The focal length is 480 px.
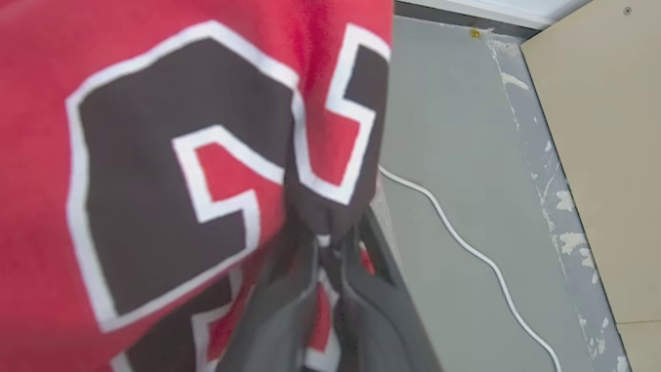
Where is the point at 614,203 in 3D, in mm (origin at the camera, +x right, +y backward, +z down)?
(521, -855, 31)

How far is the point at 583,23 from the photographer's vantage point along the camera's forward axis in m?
0.866

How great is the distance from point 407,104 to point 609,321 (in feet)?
1.805

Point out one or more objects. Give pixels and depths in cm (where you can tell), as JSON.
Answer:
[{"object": "white cable", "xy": [492, 266]}, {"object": "grey floor", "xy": [454, 135], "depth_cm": 78.5}]

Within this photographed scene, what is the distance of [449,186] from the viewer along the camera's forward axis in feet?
2.425

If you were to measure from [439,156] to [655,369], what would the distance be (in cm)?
55.8

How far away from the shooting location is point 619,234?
852 mm

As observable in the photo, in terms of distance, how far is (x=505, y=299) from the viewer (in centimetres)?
72.1

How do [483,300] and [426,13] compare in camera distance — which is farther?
[426,13]

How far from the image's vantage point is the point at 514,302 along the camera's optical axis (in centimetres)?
73.2

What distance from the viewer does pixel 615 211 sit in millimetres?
853

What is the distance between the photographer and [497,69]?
3.017 ft

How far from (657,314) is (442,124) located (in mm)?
511

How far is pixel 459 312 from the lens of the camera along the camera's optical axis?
2.184ft

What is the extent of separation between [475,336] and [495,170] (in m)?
0.293

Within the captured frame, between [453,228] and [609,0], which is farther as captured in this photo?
[609,0]

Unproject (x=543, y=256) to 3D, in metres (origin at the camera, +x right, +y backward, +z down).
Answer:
(0.367, -0.809, 0.120)

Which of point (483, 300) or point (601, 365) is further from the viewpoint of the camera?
point (601, 365)
